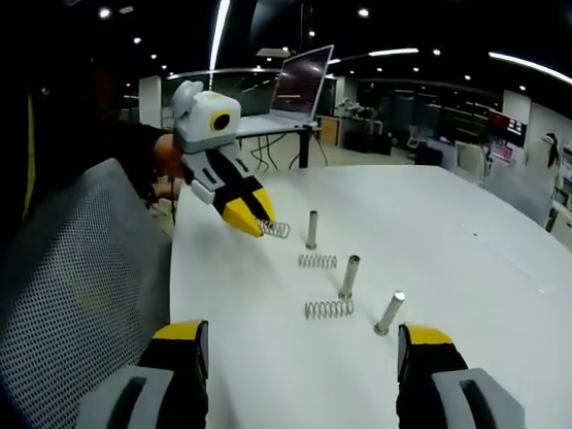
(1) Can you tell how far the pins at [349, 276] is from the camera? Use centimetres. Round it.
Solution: 22 cm
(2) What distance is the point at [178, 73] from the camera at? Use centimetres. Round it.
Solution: 423 cm
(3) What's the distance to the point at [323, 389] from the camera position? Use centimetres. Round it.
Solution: 14 cm
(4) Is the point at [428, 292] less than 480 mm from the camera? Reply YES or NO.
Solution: YES
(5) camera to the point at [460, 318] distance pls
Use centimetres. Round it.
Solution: 19 cm
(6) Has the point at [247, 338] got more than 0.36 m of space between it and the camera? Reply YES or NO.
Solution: NO
